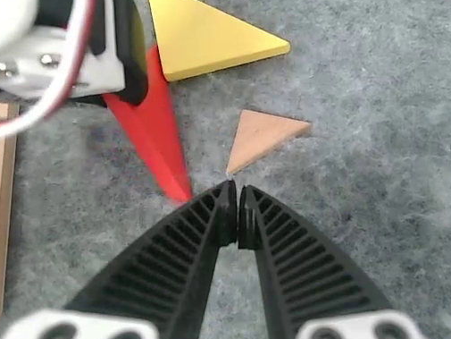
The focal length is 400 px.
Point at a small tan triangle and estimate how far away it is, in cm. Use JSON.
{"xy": [261, 132], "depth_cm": 20.3}
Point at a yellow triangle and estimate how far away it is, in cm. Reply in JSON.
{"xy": [201, 40], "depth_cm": 22.3}
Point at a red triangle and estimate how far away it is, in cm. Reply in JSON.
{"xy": [149, 123], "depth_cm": 17.9}
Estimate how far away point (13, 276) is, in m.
0.186
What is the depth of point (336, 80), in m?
0.217
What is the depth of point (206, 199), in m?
0.121
